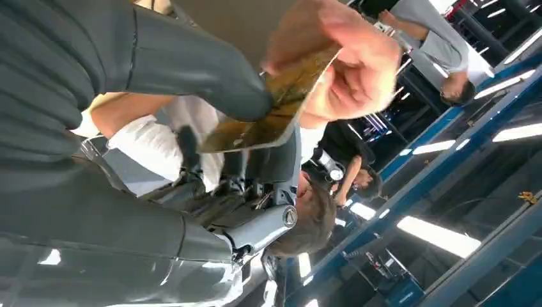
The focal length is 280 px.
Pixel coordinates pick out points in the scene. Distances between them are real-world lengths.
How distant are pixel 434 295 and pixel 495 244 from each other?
570mm

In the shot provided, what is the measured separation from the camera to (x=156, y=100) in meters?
0.603

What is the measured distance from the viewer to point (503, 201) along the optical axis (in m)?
2.610

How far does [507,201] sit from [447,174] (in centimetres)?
101.2

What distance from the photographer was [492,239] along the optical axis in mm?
1941

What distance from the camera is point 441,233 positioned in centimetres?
254.3

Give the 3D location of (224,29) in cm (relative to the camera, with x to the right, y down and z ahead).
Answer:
(-7.0, -19.2, 41.7)

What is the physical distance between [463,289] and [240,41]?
246.2cm

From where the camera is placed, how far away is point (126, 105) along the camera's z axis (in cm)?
57.4

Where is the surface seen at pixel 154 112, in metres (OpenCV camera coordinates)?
(-0.259, -0.096, 0.614)

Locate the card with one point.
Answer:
(265,125)

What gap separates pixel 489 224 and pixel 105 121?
3176mm

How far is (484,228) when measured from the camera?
255.1cm

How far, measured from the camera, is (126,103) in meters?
0.574

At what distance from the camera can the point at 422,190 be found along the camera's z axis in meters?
3.633
